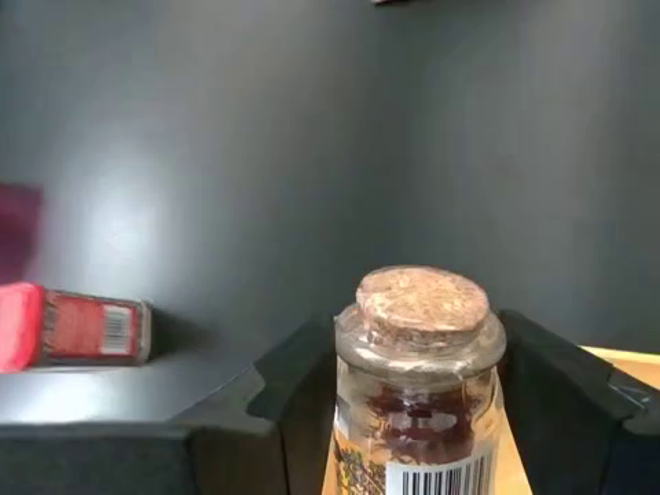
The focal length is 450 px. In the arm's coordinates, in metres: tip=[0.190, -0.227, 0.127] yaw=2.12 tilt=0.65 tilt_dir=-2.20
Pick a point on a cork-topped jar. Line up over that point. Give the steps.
Cork-topped jar: at (418, 363)
Going straight down, the gripper lands at: (418, 329)
Offset right in the picture: about 0.004 m
Offset up in the picture: about -0.008 m
Picture right, in the arm's axes = (cos(yaw), sin(yaw)) = (cos(2.12), sin(2.12)) = (-0.522, 0.853)
Picture up, in the arm's axes = (-sin(yaw), cos(yaw)) = (-0.853, -0.522)
Move = offset right * picture right + offset up * picture up = 0.004 * (-0.522, 0.853) + (-0.008) * (-0.853, -0.522) = (0.005, 0.008) m
Goal = tip + move = (0.190, -0.227) + (0.005, 0.008) = (0.195, -0.219) m
Length of the move = sqrt(0.005^2 + 0.008^2) = 0.009 m
Lined up to begin with (within 0.02 m)? 0.009 < 0.02, so yes
